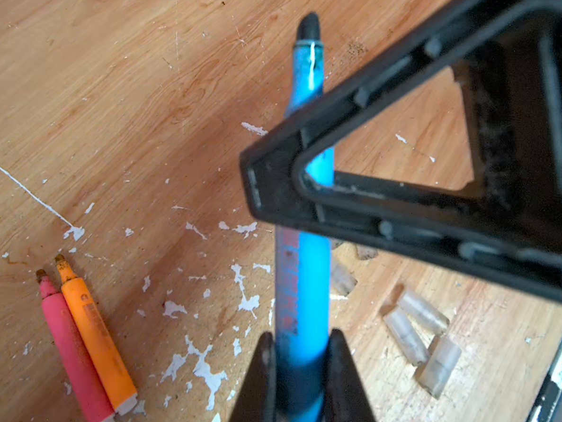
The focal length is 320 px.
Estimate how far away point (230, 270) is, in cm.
26.0
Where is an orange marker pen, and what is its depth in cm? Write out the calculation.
Location: (115, 380)
Opposite edges: (56, 256), (130, 410)
Span in the image = sqrt((130 - 56)^2 + (410 - 256)^2) = 171 px
Actual span: about 12.3 cm
Depth = focal length * actual span / span in the image = 320 * 12.3 / 171 = 23.0 cm
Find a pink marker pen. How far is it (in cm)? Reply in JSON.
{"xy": [96, 409], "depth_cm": 21.6}
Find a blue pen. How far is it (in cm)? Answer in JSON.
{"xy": [302, 249], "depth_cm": 8.1}
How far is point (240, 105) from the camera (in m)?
0.318
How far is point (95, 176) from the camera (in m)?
0.291
